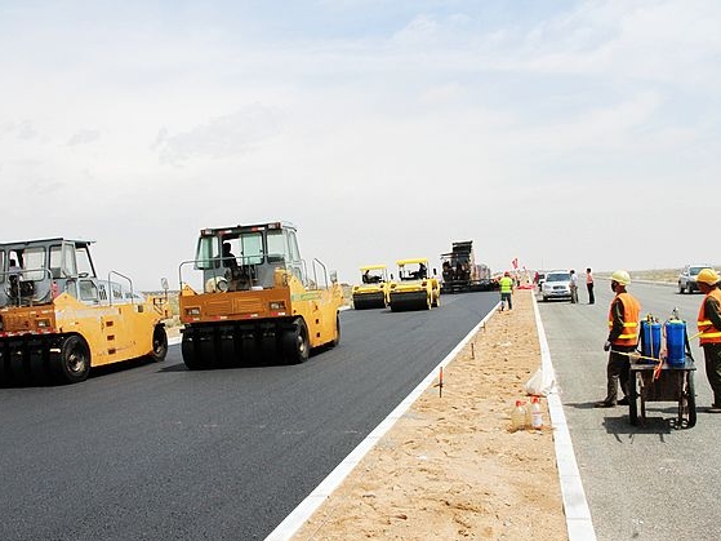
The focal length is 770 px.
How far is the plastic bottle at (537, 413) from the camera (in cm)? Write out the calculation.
Edges: (537, 395), (537, 430)
Physical span: about 38.1 cm
Apparent span = 430 - 395 = 35 px
Depth = focal length * physical span / apparent span = 770 * 38.1 / 35 = 838.2 cm
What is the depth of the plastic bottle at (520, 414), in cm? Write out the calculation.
Edges: (518, 398), (520, 430)
Physical span: about 34.9 cm
Apparent span = sqrt((520 - 518)^2 + (430 - 398)^2) = 32 px
Depth = focal length * physical span / apparent span = 770 * 34.9 / 32 = 839.8 cm
